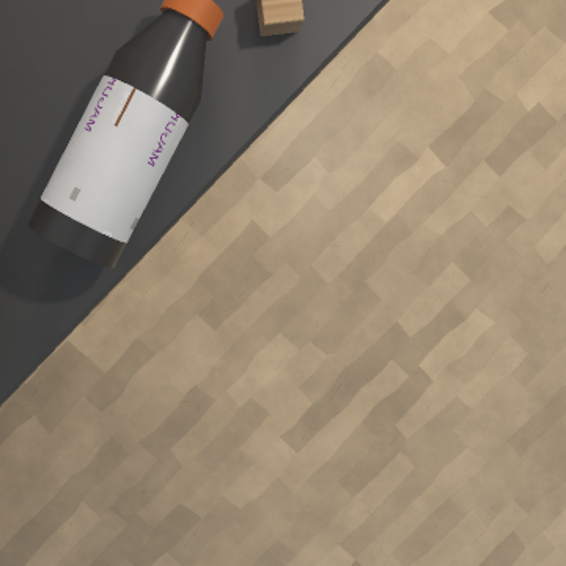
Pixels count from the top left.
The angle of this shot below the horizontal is 82°.
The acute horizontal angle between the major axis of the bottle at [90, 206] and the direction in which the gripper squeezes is 62°.
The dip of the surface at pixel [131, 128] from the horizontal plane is 8°.
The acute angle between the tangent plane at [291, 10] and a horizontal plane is 0°.
